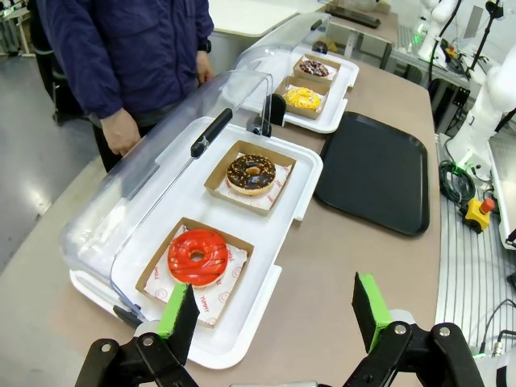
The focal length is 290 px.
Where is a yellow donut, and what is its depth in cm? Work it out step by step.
Location: (300, 97)
Edge pixels: (285, 94), (320, 101)
Apparent size = sqrt((320 - 285)^2 + (101 - 94)^2) = 36 px
Real size ≈ 9.3 cm
Depth = focal length * real size / apparent size = 290 * 9.3 / 36 = 74.9 cm
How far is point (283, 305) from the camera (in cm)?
42.9
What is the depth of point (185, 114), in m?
0.44
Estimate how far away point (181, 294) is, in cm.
12.3
